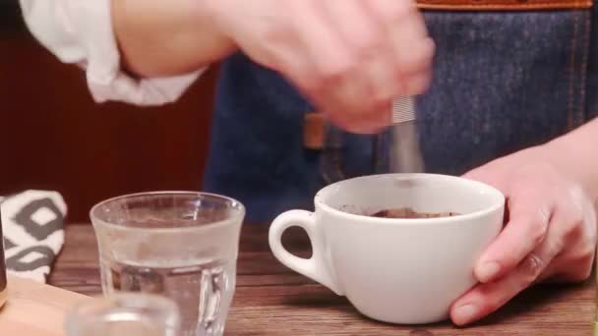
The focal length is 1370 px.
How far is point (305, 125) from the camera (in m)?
1.029
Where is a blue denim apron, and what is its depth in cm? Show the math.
Position in the image: (454, 113)
Opposite edges: (209, 163), (593, 60)
Span in pixels = √((593 - 209)² + (163 - 60)²) = 398 px
True span ≈ 29.0 cm
Depth = focal length × true span / span in pixels = 1370 × 29.0 / 398 = 99.8 cm
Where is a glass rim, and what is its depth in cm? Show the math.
Position in the image: (166, 193)
Opposite edges: (89, 212), (245, 210)
Span in pixels = √((245 - 89)² + (212 - 210)²) = 156 px
True span ≈ 8.2 cm
Depth = focal length × true span / span in pixels = 1370 × 8.2 / 156 = 72.0 cm
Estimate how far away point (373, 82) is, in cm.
72.8
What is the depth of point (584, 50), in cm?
97.7
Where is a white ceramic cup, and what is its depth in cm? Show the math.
Position in the image: (394, 245)
Opposite edges: (272, 251), (499, 231)
Span in pixels = √((499 - 272)² + (251 - 231)²) = 228 px
True span ≈ 12.0 cm
Depth = focal length × true span / span in pixels = 1370 × 12.0 / 228 = 72.1 cm
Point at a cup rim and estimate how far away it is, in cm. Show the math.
Position in the image: (414, 220)
Opposite edges: (316, 202), (505, 200)
Span in pixels = √((505 - 316)² + (202 - 200)²) = 189 px
True span ≈ 10.1 cm
Depth = focal length × true span / span in pixels = 1370 × 10.1 / 189 = 73.2 cm
